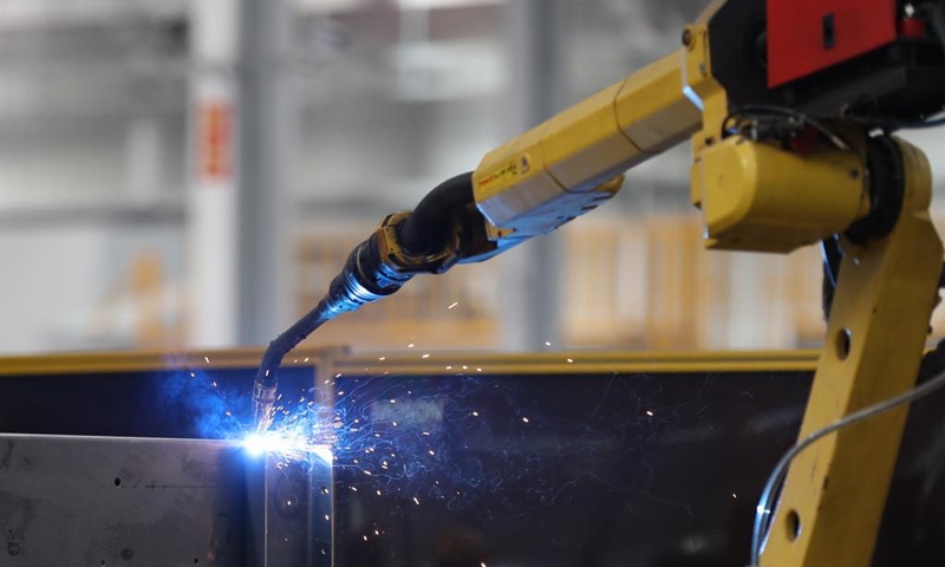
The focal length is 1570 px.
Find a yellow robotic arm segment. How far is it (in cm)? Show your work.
Pixel: (584, 152)
Edges: (484, 214), (680, 89)
Apparent span = sqrt((680 - 484)^2 + (214 - 89)^2) = 232 px
True span ≈ 47.5 cm
Distance = focal length * true span / apparent span = 1570 * 47.5 / 232 = 321.4 cm
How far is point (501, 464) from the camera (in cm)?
404.5
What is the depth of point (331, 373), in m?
4.208
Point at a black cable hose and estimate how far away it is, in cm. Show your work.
Pixel: (436, 215)
Edges: (406, 251), (470, 171)
Apparent span = sqrt((470 - 406)^2 + (251 - 171)^2) = 102 px
True span ≈ 22.7 cm
Distance = focal length * true span / apparent span = 1570 * 22.7 / 102 = 349.4 cm
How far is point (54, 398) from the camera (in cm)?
450.7
